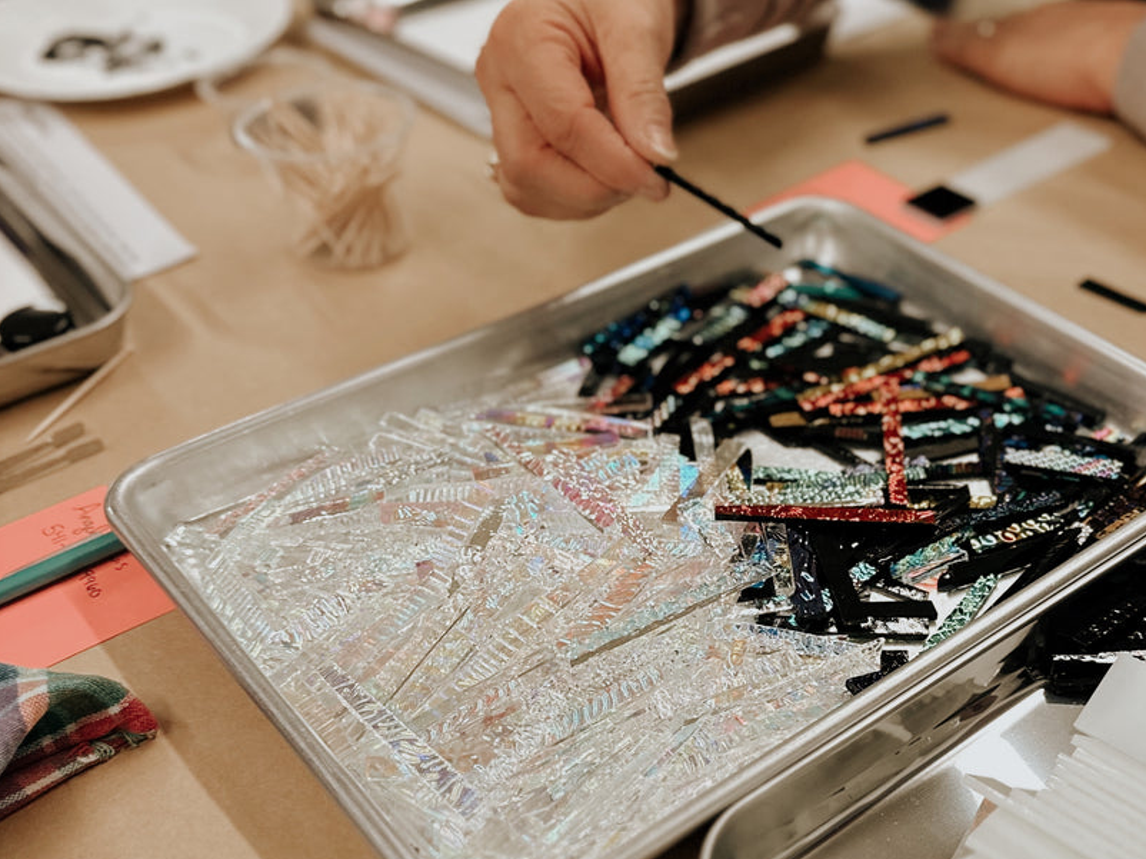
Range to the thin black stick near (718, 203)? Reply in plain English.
I'd say 50.9 centimeters.
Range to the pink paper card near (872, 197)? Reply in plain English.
I'd say 60.5 centimeters.
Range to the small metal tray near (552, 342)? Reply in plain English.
I'd say 52.2 centimeters.
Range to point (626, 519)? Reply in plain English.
I'd say 45.8 centimeters.
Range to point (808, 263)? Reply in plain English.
I'd say 55.2 centimeters.
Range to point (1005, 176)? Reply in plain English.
I'd say 61.5 centimeters.
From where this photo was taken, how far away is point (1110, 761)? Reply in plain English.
Point (1110, 761) sits about 38.5 centimeters away.
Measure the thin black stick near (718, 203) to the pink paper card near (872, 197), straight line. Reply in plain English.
approx 11.2 centimeters
